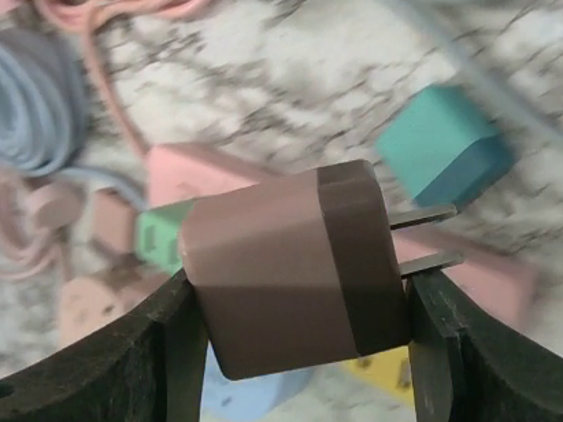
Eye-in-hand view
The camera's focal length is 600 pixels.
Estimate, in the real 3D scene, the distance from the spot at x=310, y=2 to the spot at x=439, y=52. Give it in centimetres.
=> 7.6cm.
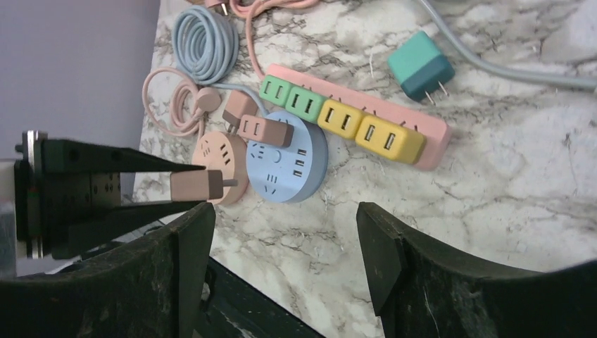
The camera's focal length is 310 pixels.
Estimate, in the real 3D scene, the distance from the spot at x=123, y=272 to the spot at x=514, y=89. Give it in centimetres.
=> 28.1cm.
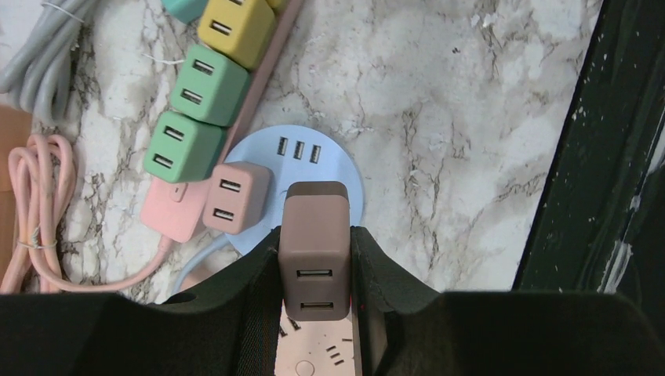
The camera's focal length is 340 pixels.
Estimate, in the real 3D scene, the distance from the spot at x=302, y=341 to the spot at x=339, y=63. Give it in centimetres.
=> 21.3cm.
